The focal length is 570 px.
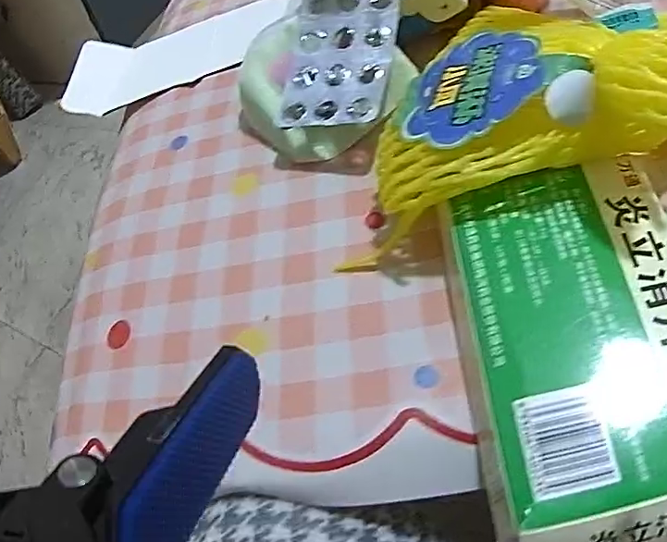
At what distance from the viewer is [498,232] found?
0.200 m

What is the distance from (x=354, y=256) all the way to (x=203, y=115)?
0.152 meters

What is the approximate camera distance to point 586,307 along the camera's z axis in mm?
174

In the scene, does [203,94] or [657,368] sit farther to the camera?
[203,94]

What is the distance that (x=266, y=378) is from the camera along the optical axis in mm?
224

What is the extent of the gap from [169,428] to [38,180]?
46.85 inches

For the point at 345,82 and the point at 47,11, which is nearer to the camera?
the point at 345,82

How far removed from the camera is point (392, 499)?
0.618ft

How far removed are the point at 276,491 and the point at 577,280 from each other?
0.132m

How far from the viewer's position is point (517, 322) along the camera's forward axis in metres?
0.179

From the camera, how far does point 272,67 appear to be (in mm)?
290

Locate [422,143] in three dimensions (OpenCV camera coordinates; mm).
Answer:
(33, -48, 209)

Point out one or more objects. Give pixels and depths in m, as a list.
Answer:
- table (211, 220): 0.281 m

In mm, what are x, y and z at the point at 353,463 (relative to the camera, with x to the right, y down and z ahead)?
(4, 68, 195)

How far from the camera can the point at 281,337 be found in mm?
234

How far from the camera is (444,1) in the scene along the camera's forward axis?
27.1 centimetres

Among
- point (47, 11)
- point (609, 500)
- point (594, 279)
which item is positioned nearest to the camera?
point (609, 500)

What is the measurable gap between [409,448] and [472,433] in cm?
2.3
